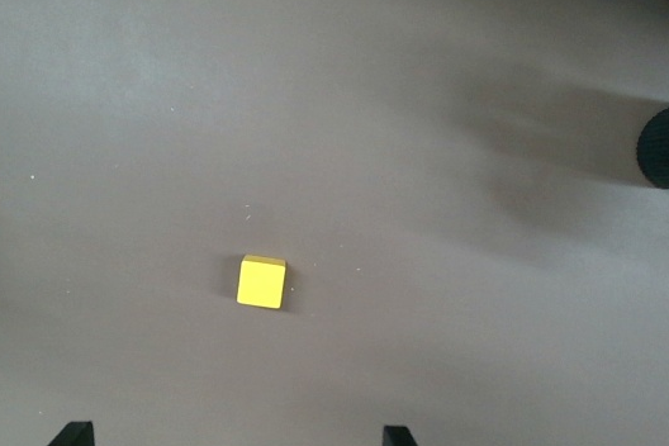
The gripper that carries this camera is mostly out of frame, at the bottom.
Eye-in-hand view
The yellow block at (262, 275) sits 39.1 cm from the gripper's fingertips.
